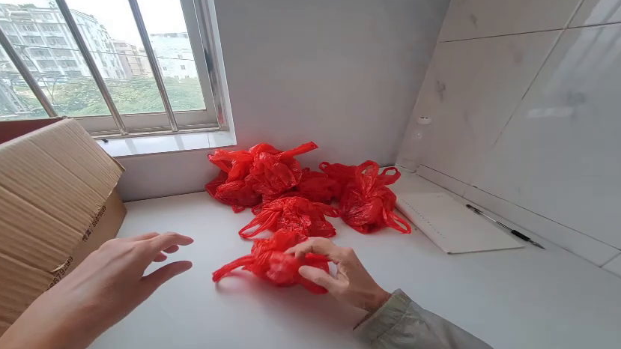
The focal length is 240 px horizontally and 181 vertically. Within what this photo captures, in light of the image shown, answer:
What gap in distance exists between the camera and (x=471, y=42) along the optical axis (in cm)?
53.4

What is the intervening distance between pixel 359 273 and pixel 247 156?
374 mm

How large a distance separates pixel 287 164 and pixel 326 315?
0.342m

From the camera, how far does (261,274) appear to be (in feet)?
1.052

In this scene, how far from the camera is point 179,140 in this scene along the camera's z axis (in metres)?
0.653

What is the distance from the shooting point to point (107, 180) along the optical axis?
37.4cm

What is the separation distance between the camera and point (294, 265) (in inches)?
11.83

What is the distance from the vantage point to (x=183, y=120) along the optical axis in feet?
2.315

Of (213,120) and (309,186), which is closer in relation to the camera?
(309,186)

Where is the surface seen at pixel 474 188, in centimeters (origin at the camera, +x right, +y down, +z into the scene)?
(40.7, 4.5, 64.2)

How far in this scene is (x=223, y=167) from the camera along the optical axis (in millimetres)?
541

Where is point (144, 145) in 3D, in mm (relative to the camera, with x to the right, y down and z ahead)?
(-476, -109, 629)

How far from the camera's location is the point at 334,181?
58.1 cm

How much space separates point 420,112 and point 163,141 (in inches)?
28.74

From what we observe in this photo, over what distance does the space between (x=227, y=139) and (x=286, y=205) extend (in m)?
0.331

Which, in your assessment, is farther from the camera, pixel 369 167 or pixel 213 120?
pixel 213 120

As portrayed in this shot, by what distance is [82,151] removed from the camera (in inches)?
13.53

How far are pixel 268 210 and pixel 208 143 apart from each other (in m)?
0.349

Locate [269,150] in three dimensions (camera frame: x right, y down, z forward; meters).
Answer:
(-0.092, -0.070, 0.513)

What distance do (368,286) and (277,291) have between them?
0.503 ft
